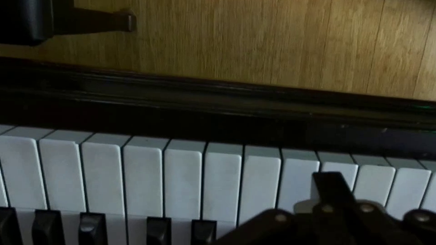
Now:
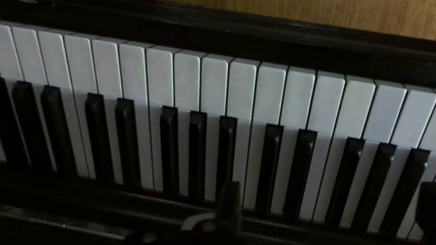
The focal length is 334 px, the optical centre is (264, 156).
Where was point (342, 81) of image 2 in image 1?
[238, 156]
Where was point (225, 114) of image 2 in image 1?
[87, 210]
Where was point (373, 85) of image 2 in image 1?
[277, 159]
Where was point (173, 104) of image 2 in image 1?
[10, 204]
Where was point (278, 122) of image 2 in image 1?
[163, 214]
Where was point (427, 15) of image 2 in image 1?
[345, 53]
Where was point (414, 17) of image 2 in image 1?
[334, 56]
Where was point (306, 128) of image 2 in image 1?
[201, 218]
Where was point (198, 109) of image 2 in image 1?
[46, 207]
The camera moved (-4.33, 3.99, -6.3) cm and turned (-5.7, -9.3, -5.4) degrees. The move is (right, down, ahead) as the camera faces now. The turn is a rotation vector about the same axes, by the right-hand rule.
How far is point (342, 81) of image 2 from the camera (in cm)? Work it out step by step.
Same point in image 1: (238, 156)
Lens distortion: small
With the camera's turn undone = (238, 156) rotated by (5.7, 9.3, 5.4) degrees = (294, 123)
Parallax in x = 294 - 342 = -48 px
Pixels from centre = 294 - 264 = 30 px
Depth = (focal length × move right - pixels from centre × move ahead) / parallax = (334 × (-4.33) - 30 × (-6.3)) / (-48) = (-1446.22 - (-189)) / (-48) = -1257.22 / (-48) = 26.2 cm
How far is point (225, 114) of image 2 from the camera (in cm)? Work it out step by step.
Same point in image 1: (87, 210)
Lens distortion: small
With the camera's turn undone = (87, 210) rotated by (5.7, 9.3, 5.4) degrees = (150, 161)
Parallax in x = 150 - 225 = -75 px
Pixels from centre = 150 - 264 = -114 px
Depth = (focal length × move right - pixels from centre × move ahead) / parallax = (334 × (-4.33) - (-114) × (-6.3)) / (-75) = (-1446.22 - 718.2) / (-75) = -2164.42 / (-75) = 28.9 cm
